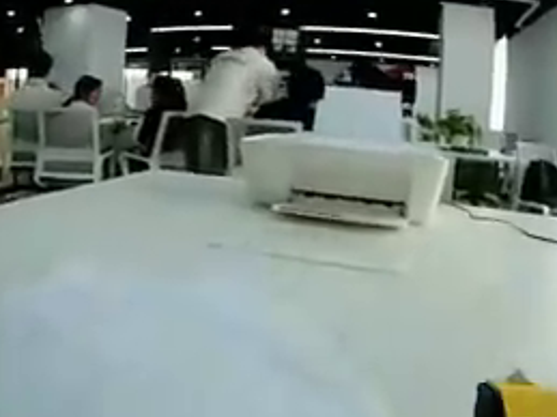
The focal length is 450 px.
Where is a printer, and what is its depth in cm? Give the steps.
Pixel: (302, 175)
Edge pixels: (243, 170), (442, 190)
Apparent size = √((442 - 243)² + (190 - 170)²) = 200 px
True size ≈ 41.5 cm
Depth = focal length · true size / apparent size = 450 · 41.5 / 200 = 93.4 cm
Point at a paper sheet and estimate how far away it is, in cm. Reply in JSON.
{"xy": [192, 403], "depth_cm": 29.9}
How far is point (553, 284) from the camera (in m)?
0.528
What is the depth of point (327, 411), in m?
0.293
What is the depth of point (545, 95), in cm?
446.6
